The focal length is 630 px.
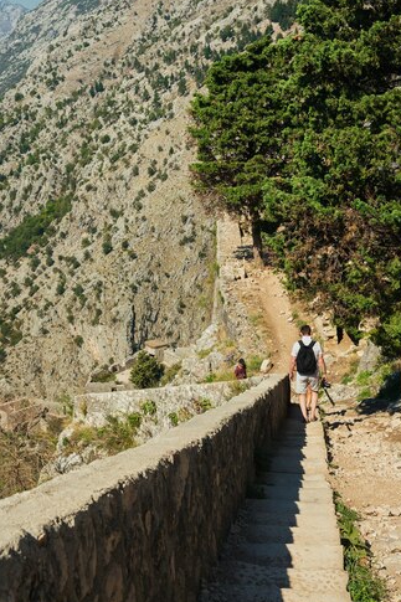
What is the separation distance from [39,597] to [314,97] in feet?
38.2

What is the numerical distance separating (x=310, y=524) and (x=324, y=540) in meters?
0.52

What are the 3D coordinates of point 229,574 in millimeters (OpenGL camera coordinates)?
(216, -2052, -4762)

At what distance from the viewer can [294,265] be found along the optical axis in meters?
12.7

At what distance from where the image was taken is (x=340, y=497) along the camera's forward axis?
8010mm

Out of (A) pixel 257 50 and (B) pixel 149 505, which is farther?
(A) pixel 257 50

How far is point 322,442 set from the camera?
1062 cm

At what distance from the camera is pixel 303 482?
7996mm

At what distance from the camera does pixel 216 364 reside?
87.5 ft

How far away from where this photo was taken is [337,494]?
798cm

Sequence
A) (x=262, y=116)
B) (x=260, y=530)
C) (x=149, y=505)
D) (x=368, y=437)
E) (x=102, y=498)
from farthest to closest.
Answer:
1. (x=262, y=116)
2. (x=368, y=437)
3. (x=260, y=530)
4. (x=149, y=505)
5. (x=102, y=498)

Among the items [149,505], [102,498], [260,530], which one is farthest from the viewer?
[260,530]

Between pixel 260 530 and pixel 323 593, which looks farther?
pixel 260 530

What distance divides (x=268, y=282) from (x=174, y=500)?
28343mm

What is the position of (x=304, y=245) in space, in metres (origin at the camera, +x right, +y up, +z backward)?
(2.07, 1.11, -12.40)

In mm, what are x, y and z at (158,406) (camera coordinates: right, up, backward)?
(-1395, -3499, -20992)

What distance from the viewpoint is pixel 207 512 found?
4.82 metres

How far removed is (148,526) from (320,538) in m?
2.73

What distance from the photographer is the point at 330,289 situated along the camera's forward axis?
12.0 meters

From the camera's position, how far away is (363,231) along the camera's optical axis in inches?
457

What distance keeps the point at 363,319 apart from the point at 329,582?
8671 mm

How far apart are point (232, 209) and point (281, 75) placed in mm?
6755

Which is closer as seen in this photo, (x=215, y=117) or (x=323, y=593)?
(x=323, y=593)
